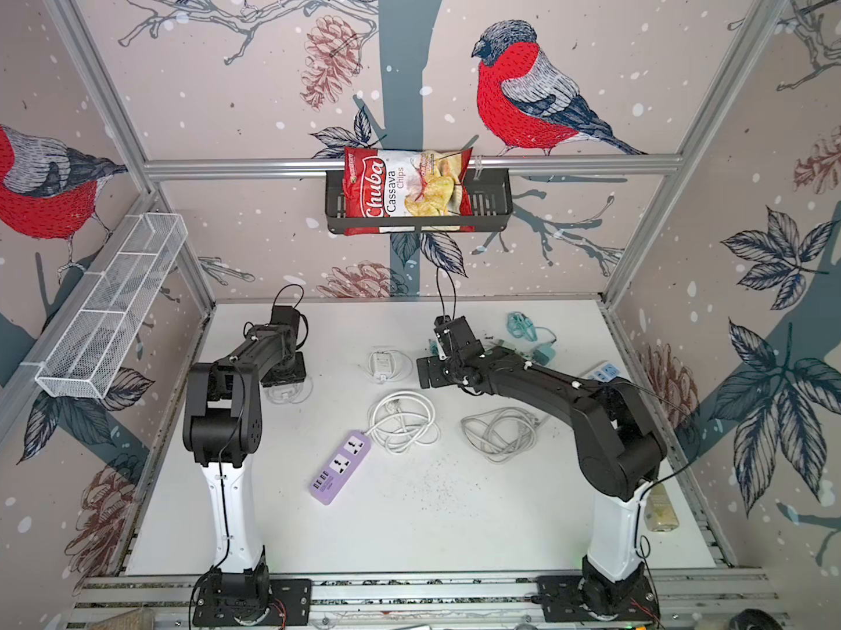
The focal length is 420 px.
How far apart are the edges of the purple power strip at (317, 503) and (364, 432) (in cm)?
17.2
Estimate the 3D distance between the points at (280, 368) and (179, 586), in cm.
43.7
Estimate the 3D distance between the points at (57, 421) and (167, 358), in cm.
43.4
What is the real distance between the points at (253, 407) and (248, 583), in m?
0.286
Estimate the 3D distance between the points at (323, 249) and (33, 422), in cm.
73.6
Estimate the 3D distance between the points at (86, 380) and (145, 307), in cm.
20.7
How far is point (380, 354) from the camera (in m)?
1.088
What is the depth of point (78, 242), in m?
0.784
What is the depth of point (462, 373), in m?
0.744
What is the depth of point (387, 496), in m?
0.869
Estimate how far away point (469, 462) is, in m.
0.918
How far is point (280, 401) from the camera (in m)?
1.014
